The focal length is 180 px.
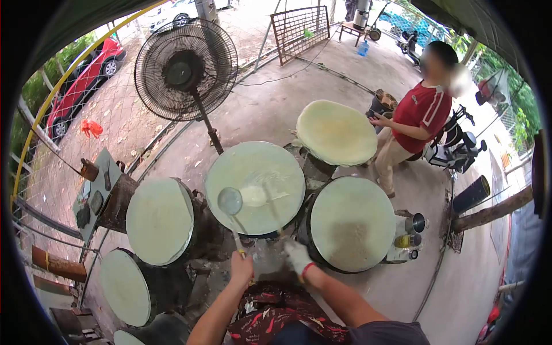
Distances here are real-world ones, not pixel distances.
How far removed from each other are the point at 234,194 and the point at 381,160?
1082 mm

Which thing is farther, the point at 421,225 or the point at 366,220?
the point at 421,225

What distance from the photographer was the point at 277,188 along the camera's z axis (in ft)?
2.22

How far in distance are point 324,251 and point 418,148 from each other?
3.239 feet

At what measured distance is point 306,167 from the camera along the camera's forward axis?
1020 millimetres

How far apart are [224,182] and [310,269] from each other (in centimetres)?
44.6

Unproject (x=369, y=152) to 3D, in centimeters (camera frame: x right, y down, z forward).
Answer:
(40.9, -10.1, 70.7)

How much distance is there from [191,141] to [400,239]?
207.4 cm

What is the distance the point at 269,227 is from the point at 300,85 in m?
2.11

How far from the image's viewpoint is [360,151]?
708 mm

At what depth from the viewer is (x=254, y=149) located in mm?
755

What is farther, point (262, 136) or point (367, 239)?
point (262, 136)

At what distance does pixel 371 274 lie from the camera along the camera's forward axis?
1.31 meters

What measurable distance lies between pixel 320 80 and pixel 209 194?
7.738 feet

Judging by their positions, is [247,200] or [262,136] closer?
[247,200]

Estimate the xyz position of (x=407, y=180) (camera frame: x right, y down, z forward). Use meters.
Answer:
(1.556, 0.060, 1.694)

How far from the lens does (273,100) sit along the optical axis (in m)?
2.00

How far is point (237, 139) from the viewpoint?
1794mm

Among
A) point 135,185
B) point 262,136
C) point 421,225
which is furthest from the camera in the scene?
point 262,136

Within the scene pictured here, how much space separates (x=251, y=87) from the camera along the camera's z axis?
6.771 ft

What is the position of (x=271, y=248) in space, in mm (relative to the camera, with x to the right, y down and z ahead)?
(-45, 570, 1299)

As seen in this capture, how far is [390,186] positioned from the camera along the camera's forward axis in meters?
1.30

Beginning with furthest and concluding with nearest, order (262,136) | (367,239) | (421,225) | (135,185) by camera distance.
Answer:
1. (262,136)
2. (421,225)
3. (135,185)
4. (367,239)
